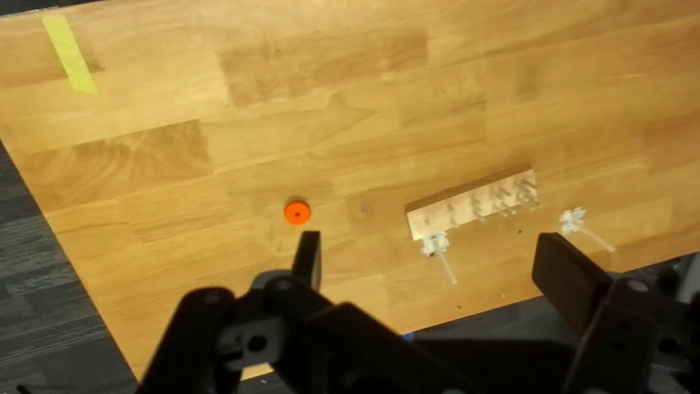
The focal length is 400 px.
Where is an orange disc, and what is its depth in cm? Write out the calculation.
Location: (297, 212)
Endpoints: (287, 202), (307, 222)
Span in pixels = sqrt((307 - 287)**2 + (222 - 202)**2) = 28 px
Real span ~ 4.2 cm
Depth = focal length * real span / span in pixels = 400 * 4.2 / 28 = 60.0 cm
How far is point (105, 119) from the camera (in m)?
0.497
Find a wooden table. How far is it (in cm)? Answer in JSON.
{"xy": [356, 120], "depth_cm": 55.9}
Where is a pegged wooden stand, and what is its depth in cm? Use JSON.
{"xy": [464, 207], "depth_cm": 63.5}
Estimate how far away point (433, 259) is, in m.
0.677
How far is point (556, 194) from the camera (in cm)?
67.5
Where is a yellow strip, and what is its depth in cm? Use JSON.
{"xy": [70, 54], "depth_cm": 46.4}
